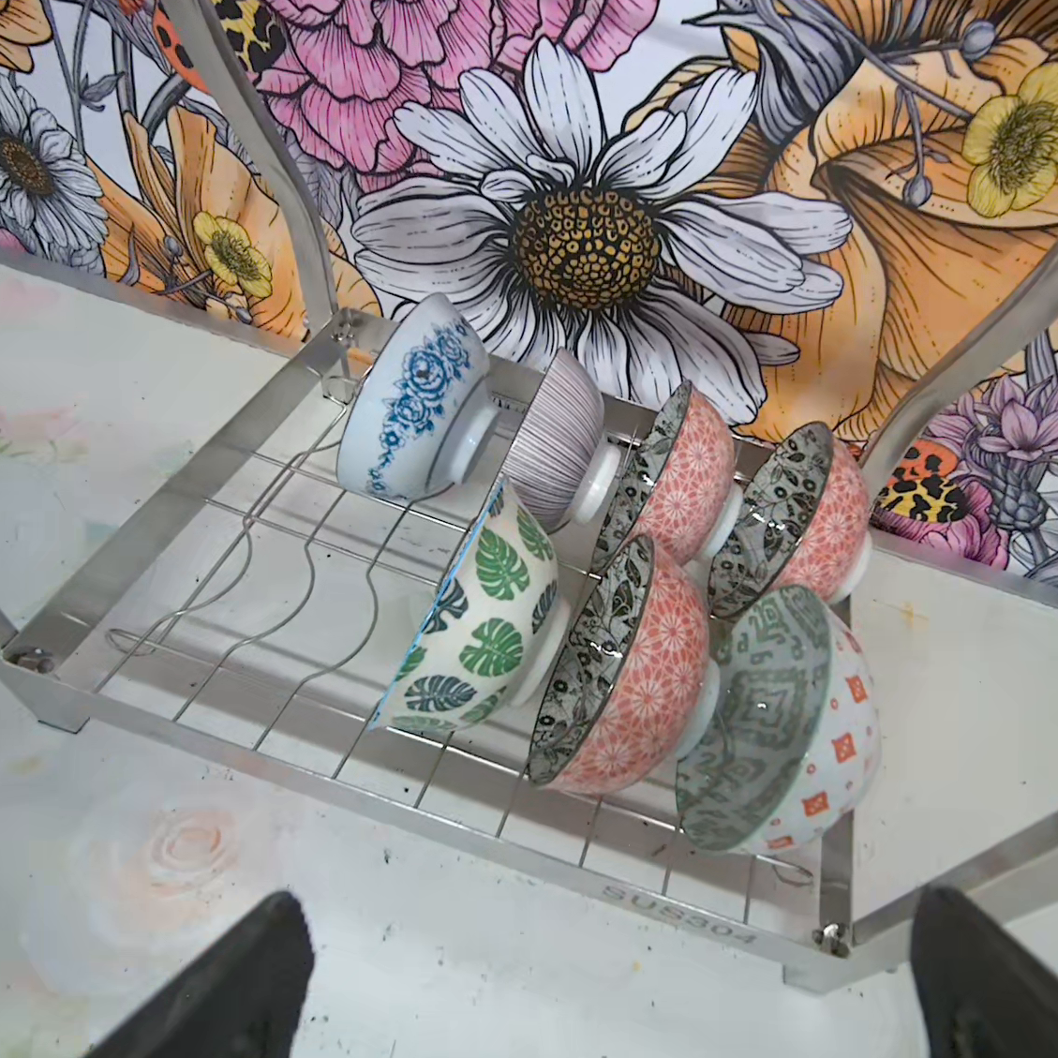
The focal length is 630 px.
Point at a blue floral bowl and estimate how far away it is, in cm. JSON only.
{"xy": [425, 409], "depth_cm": 32.2}
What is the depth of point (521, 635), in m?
0.26
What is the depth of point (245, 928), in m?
0.08
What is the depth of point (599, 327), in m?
0.47
